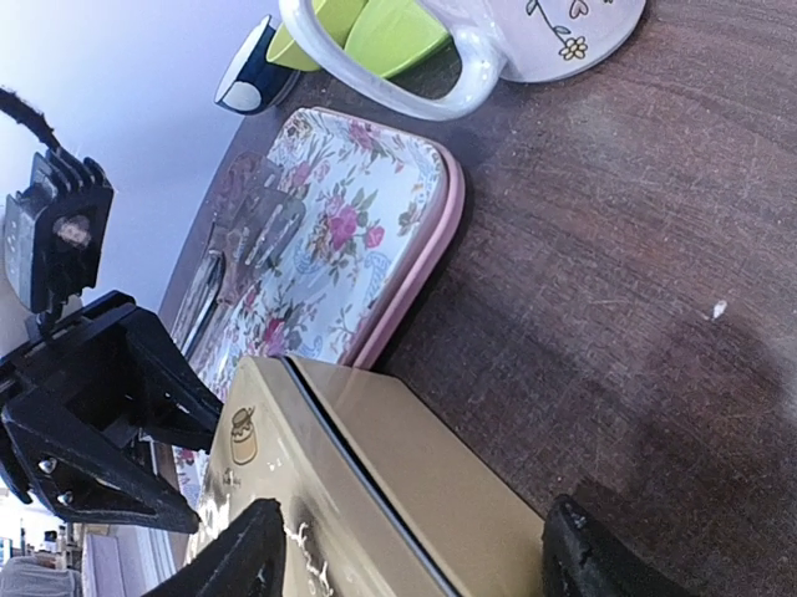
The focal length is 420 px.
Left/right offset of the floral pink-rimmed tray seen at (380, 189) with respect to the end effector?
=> left 1.4 centimetres
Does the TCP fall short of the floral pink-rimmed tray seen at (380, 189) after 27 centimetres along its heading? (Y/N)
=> N
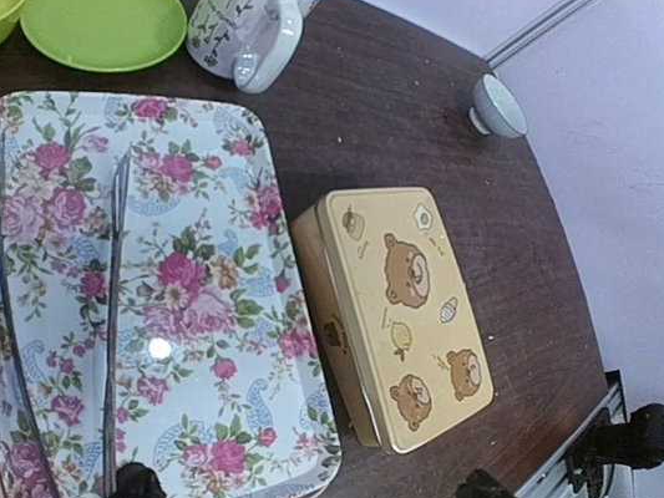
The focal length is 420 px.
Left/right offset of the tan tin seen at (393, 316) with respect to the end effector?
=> right 5.6 centimetres
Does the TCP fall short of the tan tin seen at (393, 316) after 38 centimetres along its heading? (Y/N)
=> N
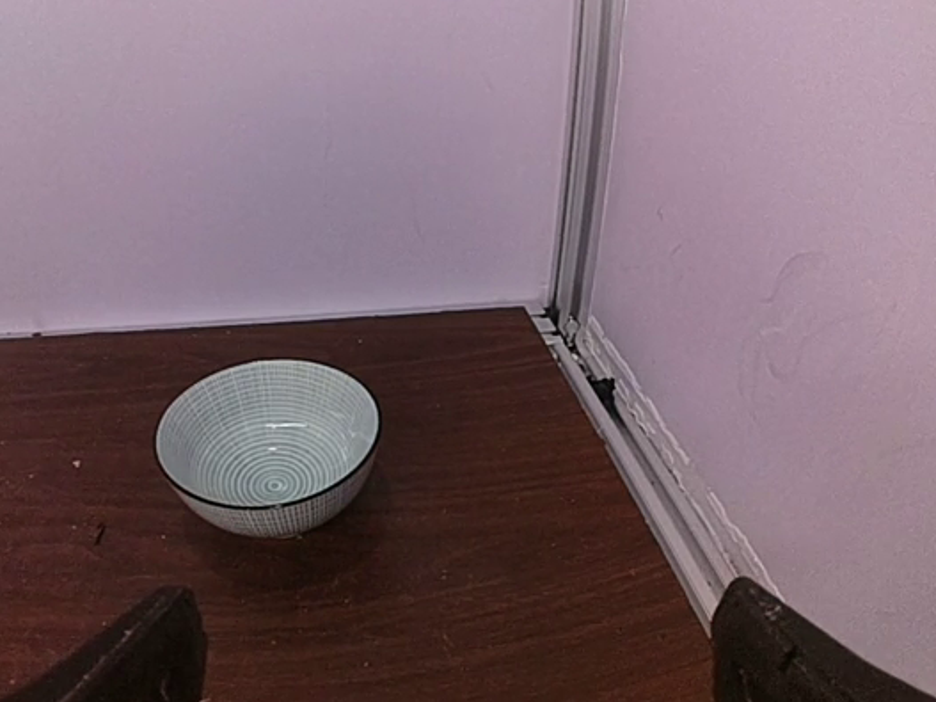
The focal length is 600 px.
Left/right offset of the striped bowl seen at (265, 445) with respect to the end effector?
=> left 10.0 centimetres
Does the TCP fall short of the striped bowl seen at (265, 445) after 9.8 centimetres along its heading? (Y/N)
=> Y
